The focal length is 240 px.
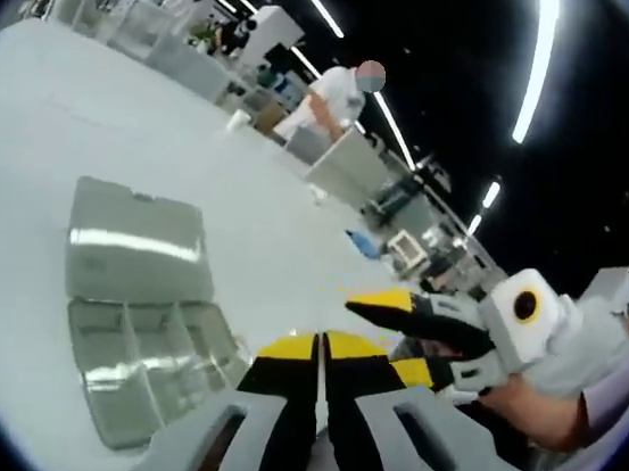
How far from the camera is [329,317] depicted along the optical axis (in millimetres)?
472

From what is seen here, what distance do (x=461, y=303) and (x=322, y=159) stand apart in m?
1.033

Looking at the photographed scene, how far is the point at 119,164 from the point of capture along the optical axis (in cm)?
29.0

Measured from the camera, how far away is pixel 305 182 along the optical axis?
46.12 inches

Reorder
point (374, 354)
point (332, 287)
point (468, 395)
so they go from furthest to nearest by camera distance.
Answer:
point (332, 287) > point (468, 395) > point (374, 354)

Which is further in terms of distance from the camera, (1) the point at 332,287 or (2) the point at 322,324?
(1) the point at 332,287

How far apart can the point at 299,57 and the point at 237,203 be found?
18.198ft

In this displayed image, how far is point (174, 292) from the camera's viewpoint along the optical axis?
0.698ft

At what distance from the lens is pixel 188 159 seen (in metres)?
0.473

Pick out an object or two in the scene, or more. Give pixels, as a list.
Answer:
- clear plastic compartment box [142, 350]
- broad white table [46, 157]

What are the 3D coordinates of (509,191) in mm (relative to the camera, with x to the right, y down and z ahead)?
(3243, -696, 3030)

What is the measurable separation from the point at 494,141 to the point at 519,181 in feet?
2.419

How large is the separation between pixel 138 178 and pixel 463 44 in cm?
299.8

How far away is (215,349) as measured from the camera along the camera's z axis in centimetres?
20.1

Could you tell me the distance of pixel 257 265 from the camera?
0.423 m

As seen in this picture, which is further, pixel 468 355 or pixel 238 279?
pixel 238 279

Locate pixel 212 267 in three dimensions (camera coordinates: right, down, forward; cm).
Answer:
(-15.0, 4.8, 33.1)

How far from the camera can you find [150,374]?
0.430ft
